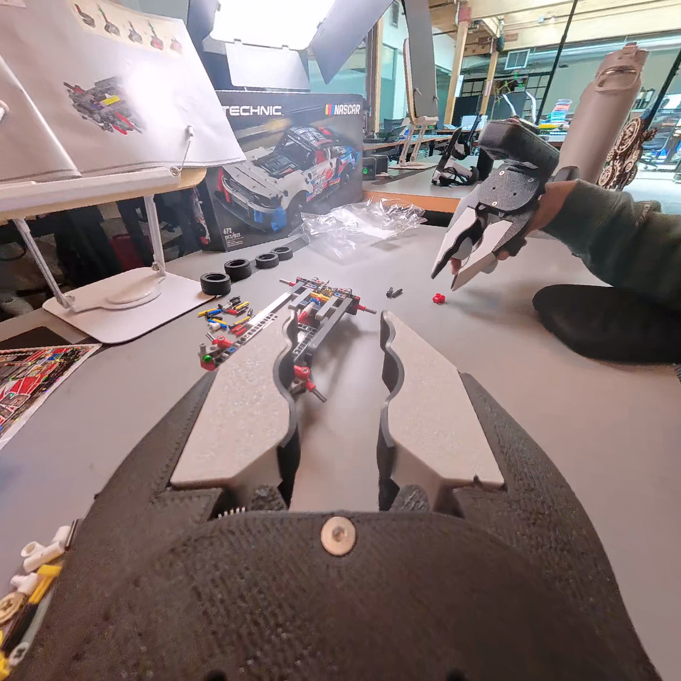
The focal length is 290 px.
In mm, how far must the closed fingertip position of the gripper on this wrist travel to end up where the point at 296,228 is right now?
590

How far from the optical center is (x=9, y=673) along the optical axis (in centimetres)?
13.7

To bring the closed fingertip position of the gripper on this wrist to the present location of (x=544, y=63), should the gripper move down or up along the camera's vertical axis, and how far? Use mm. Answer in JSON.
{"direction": "up", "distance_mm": 4630}

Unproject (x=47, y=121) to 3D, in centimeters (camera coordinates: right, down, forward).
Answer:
(-30.4, -22.7, 29.6)

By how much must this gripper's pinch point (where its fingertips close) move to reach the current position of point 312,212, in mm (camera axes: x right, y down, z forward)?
(-67, -291, 529)

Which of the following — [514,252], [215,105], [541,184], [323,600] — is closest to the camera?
[323,600]

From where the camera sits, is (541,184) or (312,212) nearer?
(541,184)

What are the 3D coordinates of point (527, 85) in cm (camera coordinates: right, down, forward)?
(318.4, -434.2, 486.2)

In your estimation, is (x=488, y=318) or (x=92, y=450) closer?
(x=92, y=450)

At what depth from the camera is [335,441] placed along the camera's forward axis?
0.770ft

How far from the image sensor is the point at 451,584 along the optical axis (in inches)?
1.76

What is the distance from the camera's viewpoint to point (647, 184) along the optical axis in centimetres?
359.3

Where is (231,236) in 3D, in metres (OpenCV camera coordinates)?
(-0.228, -0.218, 0.596)

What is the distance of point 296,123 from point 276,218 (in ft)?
0.599

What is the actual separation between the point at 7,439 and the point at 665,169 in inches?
257.60

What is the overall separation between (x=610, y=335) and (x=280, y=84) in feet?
2.415

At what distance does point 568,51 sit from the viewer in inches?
178.43

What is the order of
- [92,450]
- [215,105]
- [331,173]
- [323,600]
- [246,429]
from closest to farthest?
[323,600]
[246,429]
[92,450]
[215,105]
[331,173]

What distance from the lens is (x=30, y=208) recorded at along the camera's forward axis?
0.296m

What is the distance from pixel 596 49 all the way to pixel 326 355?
7147mm

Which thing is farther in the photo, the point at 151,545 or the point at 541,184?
the point at 541,184

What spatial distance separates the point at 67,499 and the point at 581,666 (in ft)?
0.944

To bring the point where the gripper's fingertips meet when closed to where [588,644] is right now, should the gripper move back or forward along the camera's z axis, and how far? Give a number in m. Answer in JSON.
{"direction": "back", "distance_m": 0.113}

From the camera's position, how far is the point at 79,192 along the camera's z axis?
1.023 feet

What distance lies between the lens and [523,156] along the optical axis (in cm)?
30.9

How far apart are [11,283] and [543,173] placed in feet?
7.694

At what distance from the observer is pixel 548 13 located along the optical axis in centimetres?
447.8
